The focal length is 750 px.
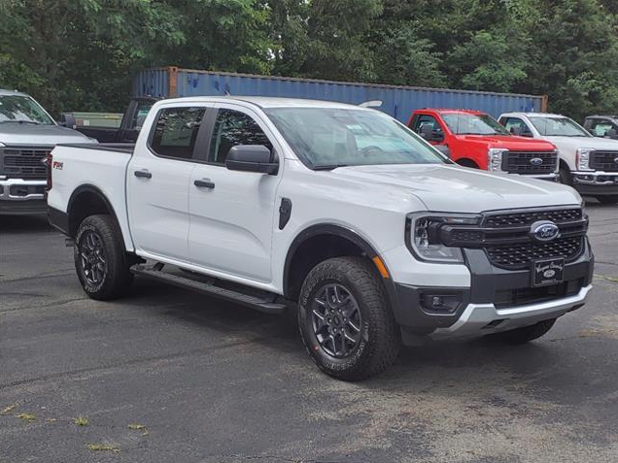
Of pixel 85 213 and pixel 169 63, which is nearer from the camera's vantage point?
pixel 85 213

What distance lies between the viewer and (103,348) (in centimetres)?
556

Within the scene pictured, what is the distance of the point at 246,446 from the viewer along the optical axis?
3868mm

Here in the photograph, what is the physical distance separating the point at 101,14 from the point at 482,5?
16682 mm

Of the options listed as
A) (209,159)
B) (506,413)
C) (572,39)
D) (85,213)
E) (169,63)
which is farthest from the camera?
(572,39)

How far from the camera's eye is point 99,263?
695 centimetres

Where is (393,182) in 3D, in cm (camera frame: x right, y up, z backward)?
(53, 31, -473)

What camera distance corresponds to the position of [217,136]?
5.94 m

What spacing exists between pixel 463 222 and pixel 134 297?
391 cm

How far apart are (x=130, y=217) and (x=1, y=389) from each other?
221cm

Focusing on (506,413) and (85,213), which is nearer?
(506,413)

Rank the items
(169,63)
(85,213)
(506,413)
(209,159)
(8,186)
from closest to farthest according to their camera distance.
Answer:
1. (506,413)
2. (209,159)
3. (85,213)
4. (8,186)
5. (169,63)

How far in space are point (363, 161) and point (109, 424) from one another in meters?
2.58

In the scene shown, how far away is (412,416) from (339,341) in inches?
30.5

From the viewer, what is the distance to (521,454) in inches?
149

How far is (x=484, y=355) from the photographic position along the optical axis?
5.49 meters

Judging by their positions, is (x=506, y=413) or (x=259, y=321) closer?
(x=506, y=413)

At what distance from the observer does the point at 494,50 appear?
26.2 meters

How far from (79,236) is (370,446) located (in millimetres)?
4240

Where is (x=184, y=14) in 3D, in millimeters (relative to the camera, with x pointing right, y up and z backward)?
(-2967, 5171, -17796)

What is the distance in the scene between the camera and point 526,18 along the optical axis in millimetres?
28172

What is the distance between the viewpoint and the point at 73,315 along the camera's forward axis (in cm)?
649

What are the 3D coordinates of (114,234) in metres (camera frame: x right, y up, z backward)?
(-1.77, -0.03, -6.80)
